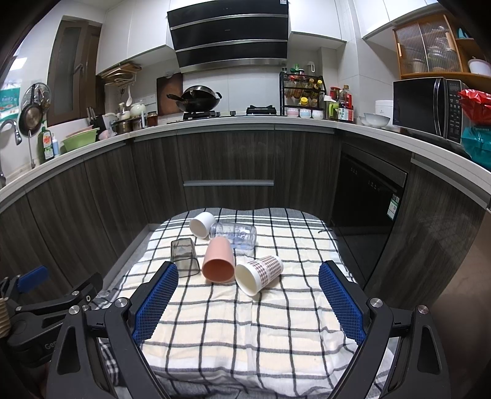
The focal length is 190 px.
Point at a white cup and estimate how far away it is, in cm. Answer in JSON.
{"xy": [253, 276], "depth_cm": 35.1}
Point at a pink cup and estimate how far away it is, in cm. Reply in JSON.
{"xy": [218, 265], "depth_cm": 42.4}
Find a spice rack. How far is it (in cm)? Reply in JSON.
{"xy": [285, 83], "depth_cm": 117.7}
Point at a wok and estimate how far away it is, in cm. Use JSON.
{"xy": [191, 104], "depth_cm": 112.4}
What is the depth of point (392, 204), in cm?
53.2
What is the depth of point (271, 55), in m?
1.109
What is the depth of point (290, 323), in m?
0.313
